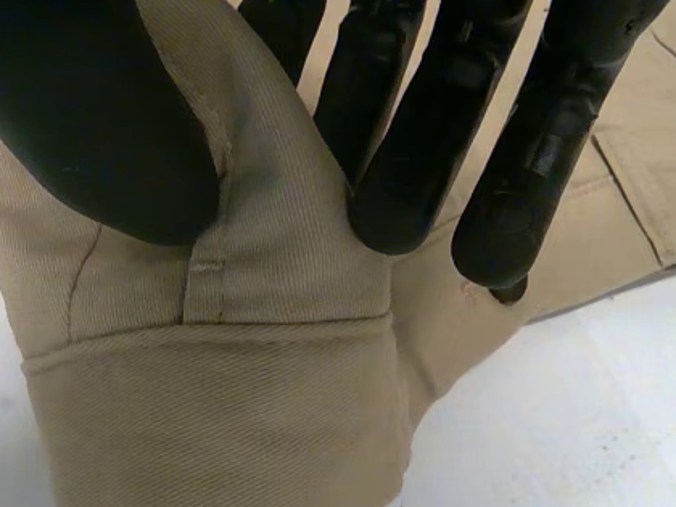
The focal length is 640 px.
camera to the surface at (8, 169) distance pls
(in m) 0.114
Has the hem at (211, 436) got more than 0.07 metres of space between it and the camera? Yes
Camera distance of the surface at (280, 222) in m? 0.111
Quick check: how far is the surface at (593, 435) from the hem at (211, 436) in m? 0.141
